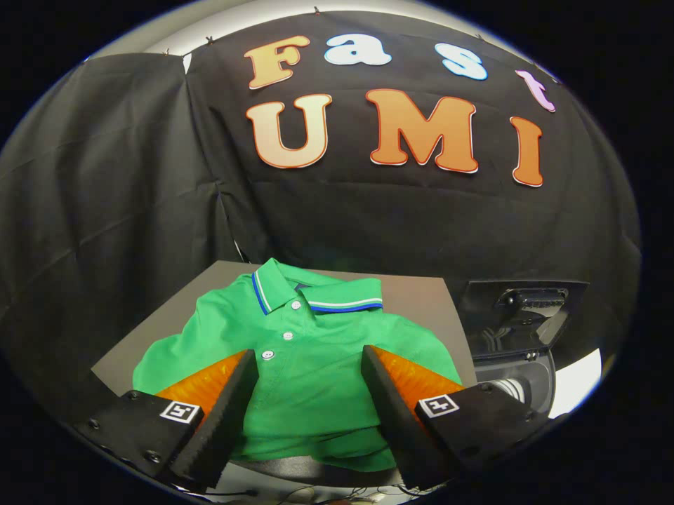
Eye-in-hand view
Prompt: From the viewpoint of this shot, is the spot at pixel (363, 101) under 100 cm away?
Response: Yes

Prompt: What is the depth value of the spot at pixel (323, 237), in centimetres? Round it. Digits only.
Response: 95

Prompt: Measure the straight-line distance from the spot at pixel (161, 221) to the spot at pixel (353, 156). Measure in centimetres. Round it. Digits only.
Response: 74

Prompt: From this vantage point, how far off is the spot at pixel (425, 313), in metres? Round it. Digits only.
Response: 0.28

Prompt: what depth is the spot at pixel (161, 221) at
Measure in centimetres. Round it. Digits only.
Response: 64

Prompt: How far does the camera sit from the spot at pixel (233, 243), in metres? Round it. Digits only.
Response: 1.01

